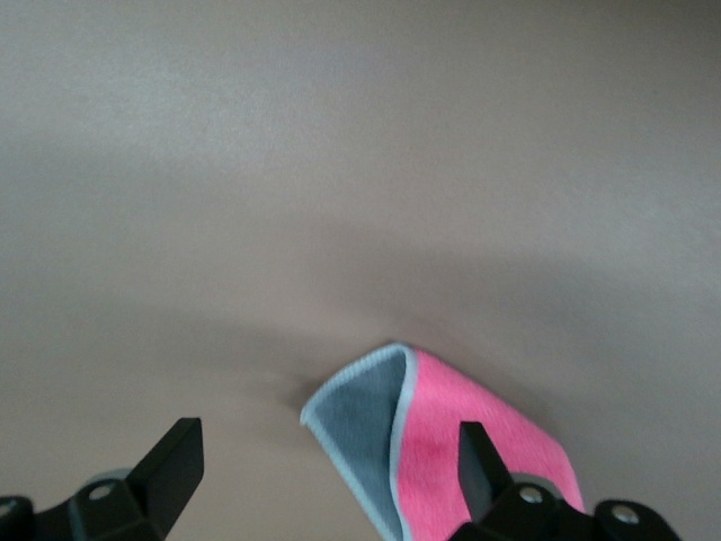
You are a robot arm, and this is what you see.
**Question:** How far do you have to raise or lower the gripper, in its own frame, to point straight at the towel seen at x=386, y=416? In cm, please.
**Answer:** down 2.3 cm

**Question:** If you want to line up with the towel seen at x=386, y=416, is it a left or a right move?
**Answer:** right

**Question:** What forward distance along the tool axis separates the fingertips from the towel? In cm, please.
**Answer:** 6.2 cm

